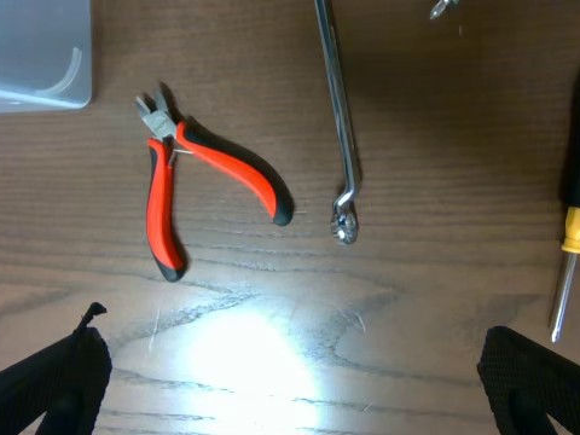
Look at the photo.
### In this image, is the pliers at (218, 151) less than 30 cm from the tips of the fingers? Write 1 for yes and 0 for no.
1

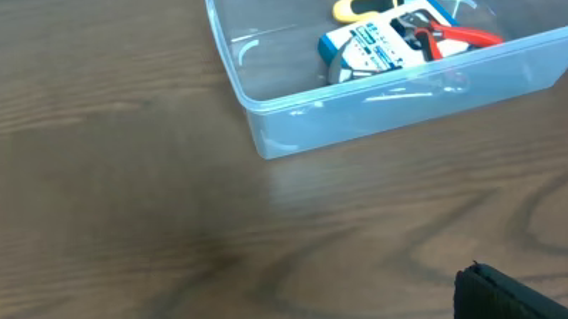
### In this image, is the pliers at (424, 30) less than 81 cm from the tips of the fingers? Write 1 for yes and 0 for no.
1

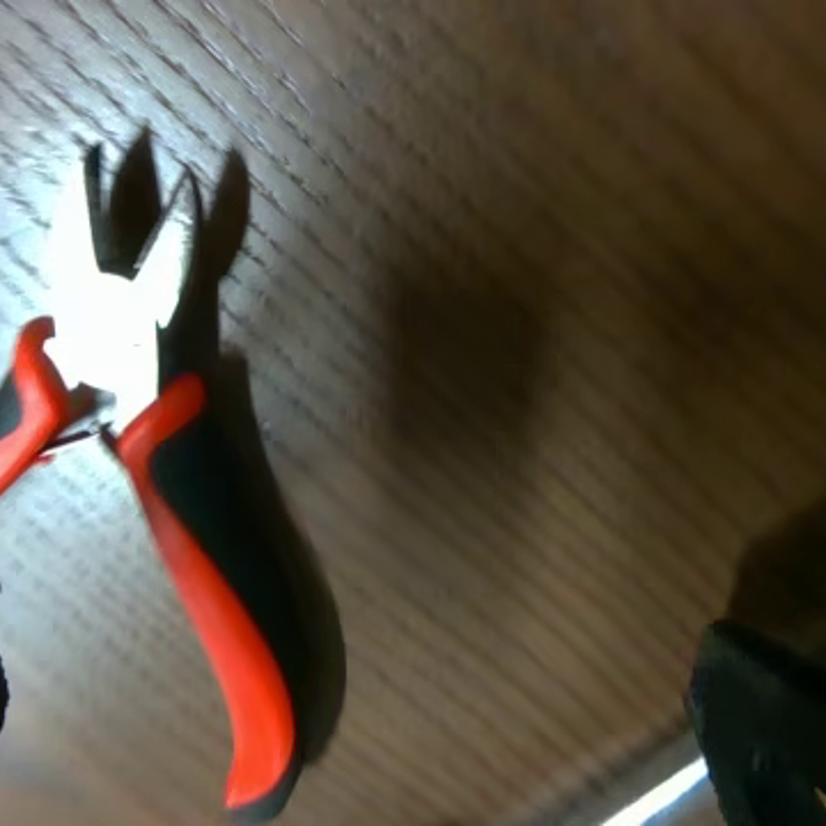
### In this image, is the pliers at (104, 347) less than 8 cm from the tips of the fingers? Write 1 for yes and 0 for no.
1

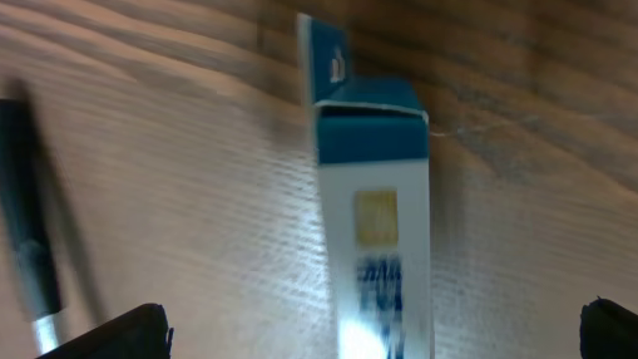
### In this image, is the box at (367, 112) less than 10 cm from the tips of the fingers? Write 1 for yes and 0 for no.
1

